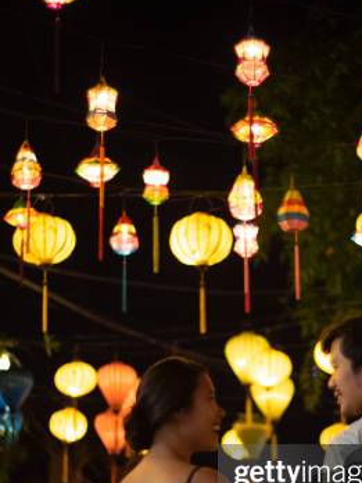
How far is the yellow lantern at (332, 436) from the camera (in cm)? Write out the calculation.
Opposite edges: (320, 446), (344, 423)
Physical size ≈ 33.7 cm
Size in pixels = √((344 - 320)² + (446 - 423)²) = 33 px
Focal length ≈ 1280 px
Depth = focal length × physical size / size in pixels = 1280 × 33.7 / 33 = 1307.2 cm
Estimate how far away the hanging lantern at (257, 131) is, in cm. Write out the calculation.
Opposite edges: (230, 130), (278, 130)
Physical size ≈ 31.4 cm
Size in pixels = 278 - 230 = 48 px
Depth = focal length × physical size / size in pixels = 1280 × 31.4 / 48 = 837.3 cm
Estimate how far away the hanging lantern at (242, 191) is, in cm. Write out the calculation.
Opposite edges: (238, 174), (255, 220)
Physical size ≈ 33.9 cm
Size in pixels = √((255 - 238)² + (220 - 174)²) = 49 px
Depth = focal length × physical size / size in pixels = 1280 × 33.9 / 49 = 885.6 cm
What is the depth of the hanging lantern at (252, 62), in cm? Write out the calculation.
Opposite edges: (251, 36), (251, 88)
Physical size ≈ 34.0 cm
Size in pixels = 88 - 36 = 52 px
Depth = focal length × physical size / size in pixels = 1280 × 34.0 / 52 = 836.9 cm
